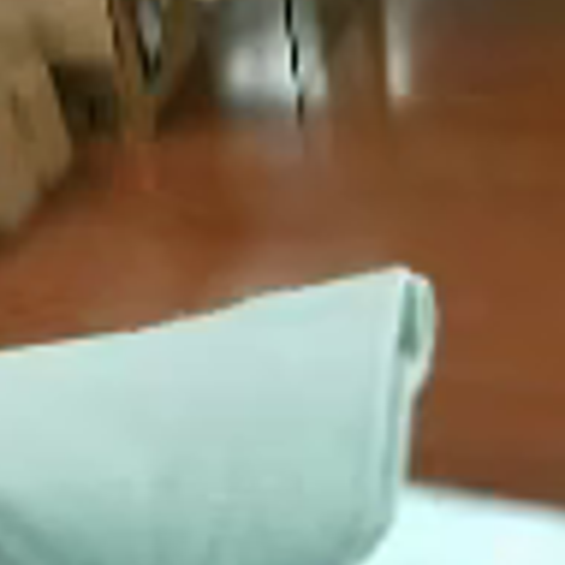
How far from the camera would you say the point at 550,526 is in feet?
2.703

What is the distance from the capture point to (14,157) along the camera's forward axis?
2.554 m

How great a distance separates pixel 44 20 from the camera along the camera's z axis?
2.625 m

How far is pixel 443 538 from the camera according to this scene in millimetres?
824

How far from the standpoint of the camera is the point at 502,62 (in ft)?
8.994
